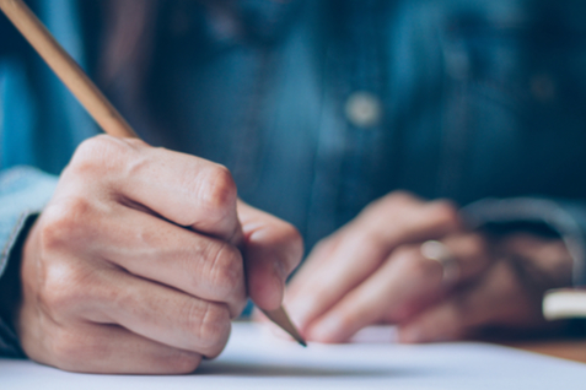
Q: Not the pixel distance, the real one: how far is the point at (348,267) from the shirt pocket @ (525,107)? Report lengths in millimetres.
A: approximately 270 millimetres
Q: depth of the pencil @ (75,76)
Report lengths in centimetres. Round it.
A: approximately 30 centimetres
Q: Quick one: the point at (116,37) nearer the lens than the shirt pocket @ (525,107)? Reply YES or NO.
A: YES
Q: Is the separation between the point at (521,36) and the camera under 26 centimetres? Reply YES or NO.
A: NO
